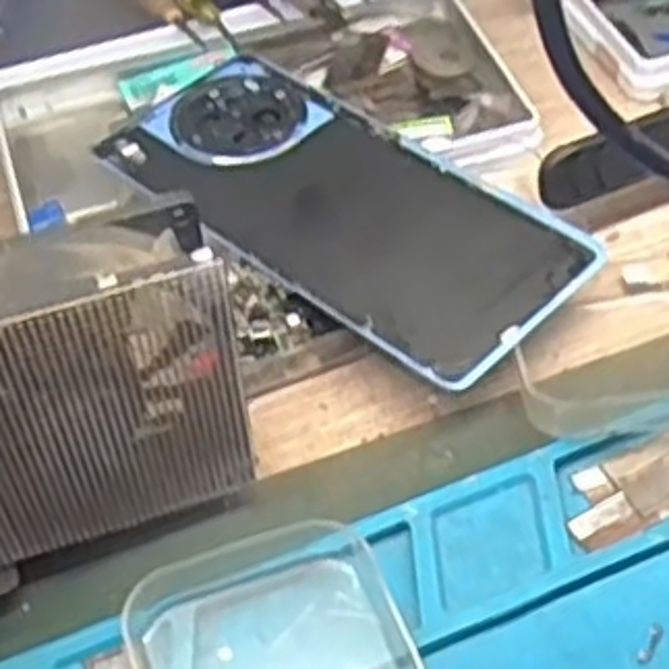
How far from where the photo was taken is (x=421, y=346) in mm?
337

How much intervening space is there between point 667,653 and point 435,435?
0.090m

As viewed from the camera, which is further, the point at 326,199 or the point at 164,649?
the point at 326,199

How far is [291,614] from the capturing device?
29.8cm

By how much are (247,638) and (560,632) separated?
0.078m

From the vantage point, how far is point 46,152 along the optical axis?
43.1cm

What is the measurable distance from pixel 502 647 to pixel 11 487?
4.96 inches

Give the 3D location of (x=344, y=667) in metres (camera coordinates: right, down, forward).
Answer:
(0.002, 0.081, 0.285)

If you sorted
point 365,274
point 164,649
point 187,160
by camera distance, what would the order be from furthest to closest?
point 187,160 → point 365,274 → point 164,649

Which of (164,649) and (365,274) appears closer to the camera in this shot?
(164,649)

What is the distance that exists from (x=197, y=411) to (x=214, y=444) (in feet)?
0.042

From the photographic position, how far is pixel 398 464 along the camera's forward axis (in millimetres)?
334

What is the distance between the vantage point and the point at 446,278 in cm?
35.4

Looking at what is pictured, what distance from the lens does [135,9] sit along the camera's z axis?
458 millimetres

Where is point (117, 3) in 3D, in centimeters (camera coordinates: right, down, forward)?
(-8.2, -12.4, 46.4)

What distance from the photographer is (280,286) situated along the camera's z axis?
0.357 meters

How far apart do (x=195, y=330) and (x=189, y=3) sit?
20.4 centimetres

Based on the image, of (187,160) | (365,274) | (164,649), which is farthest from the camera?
(187,160)

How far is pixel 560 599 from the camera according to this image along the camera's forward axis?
29.6cm

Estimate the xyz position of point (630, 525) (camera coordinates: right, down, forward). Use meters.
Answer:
(0.079, 0.050, 0.311)

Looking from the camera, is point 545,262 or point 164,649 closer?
point 164,649

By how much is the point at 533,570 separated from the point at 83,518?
0.116 m

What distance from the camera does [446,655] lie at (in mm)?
289
